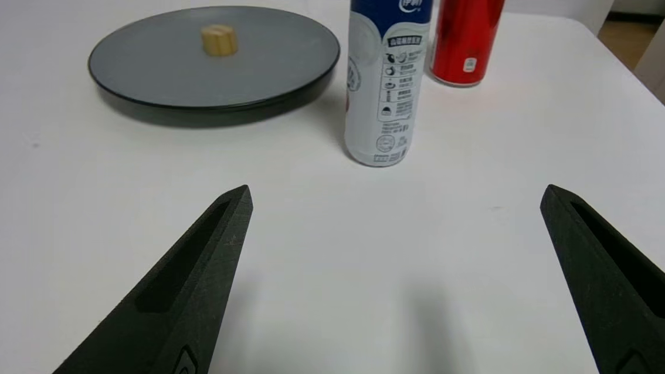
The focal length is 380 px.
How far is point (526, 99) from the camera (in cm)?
38.2
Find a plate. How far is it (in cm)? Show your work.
Pixel: (160, 76)
Edges: (88, 59), (338, 59)
Span in the image = 338 − 88 = 250 px
Physical span ≈ 22.4 cm
Depth = focal length × physical span / span in the image = 380 × 22.4 / 250 = 34.0 cm
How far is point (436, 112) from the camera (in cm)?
35.6
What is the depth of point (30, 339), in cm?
17.6
